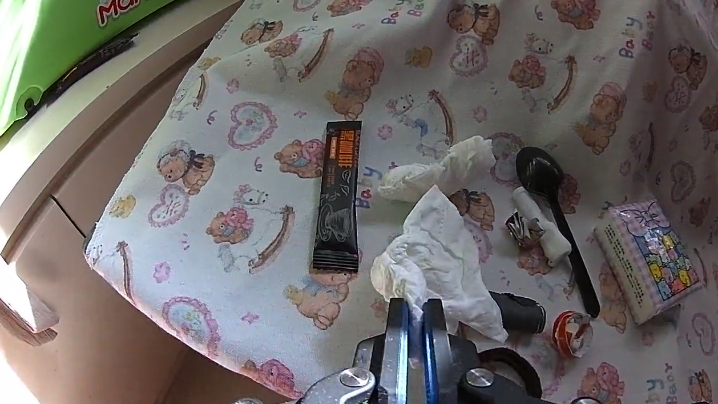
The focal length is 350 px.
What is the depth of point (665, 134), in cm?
21.1
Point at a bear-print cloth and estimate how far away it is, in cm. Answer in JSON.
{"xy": [527, 8], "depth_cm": 19.6}
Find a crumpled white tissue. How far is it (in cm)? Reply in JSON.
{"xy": [442, 254], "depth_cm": 14.6}
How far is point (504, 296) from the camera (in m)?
0.164
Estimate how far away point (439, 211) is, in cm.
15.9
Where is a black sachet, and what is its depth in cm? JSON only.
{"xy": [337, 197], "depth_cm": 18.1}
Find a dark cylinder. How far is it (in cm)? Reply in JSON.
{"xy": [519, 311], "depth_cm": 15.8}
